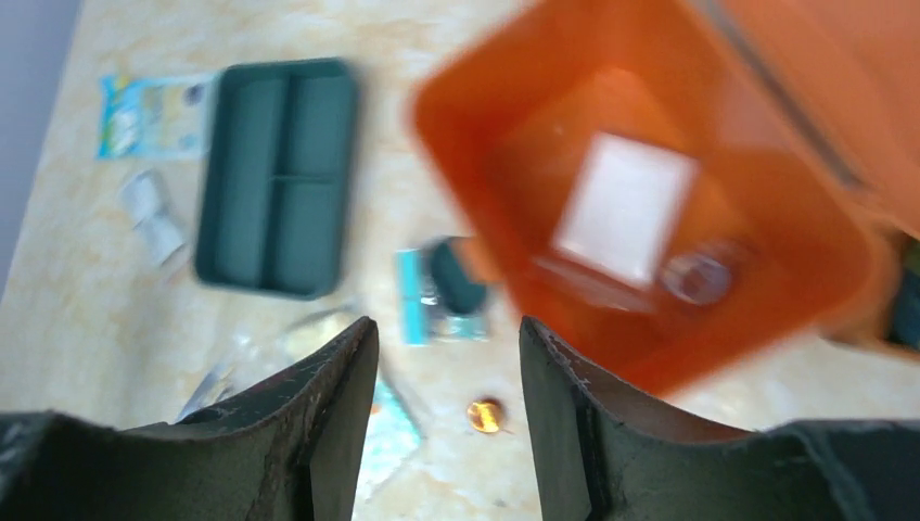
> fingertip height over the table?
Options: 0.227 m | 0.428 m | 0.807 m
0.227 m
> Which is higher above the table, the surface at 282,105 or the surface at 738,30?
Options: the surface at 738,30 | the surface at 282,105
the surface at 738,30
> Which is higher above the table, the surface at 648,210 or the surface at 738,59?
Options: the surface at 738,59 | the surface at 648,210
the surface at 738,59
